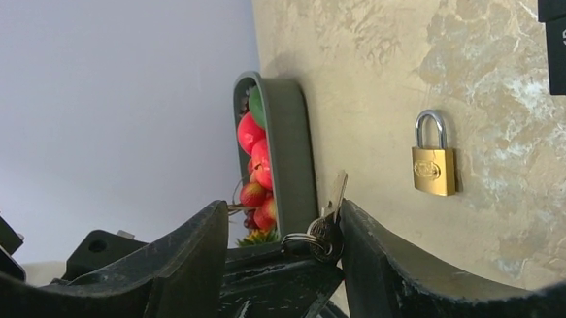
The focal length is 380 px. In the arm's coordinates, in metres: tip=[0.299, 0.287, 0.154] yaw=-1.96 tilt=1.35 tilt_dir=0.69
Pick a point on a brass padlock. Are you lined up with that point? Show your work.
Brass padlock: at (434, 163)
Where the gripper would land, going straight down: (563, 172)
Offset right in the picture ≈ -0.076 m
Offset up in the picture ≈ -0.025 m, ignoring height (the point only appears above the landing spot because of the viewpoint)
Picture right, in the arm's axes = (cos(yaw), sin(yaw)) = (cos(-1.96), sin(-1.96)) = (-0.379, -0.925)
Picture up, in the arm's axes = (-sin(yaw), cos(yaw)) = (0.925, -0.379)
Move = offset right × picture right + offset up × picture up = -0.076 × (-0.379, -0.925) + (-0.025) × (0.925, -0.379) = (0.006, 0.080) m
New position = tip + move = (0.299, 0.287) + (0.006, 0.080) = (0.305, 0.367) m
Distance to move = √(0.006² + 0.080²) = 0.080 m
Lined up (within 0.02 m)? 0.080 ≥ 0.02, so no
